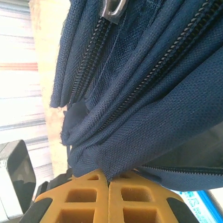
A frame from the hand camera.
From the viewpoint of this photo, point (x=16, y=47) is 671 mm away.
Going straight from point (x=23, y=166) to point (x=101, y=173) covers 89 mm.
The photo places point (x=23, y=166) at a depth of 142 mm.
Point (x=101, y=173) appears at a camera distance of 82 mm.
